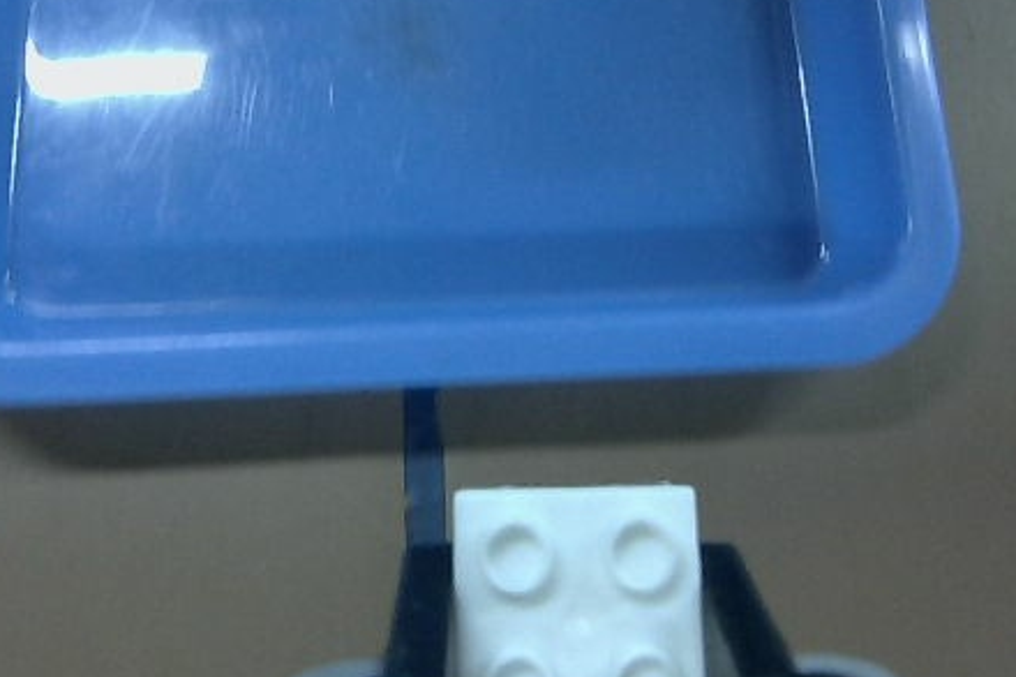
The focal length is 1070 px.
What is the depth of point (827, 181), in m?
0.292
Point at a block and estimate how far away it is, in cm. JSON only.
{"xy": [576, 627], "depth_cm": 13.4}
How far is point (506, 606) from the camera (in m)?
0.135
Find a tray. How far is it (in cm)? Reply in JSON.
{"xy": [299, 75], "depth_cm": 29.6}
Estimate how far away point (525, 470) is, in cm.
27.3
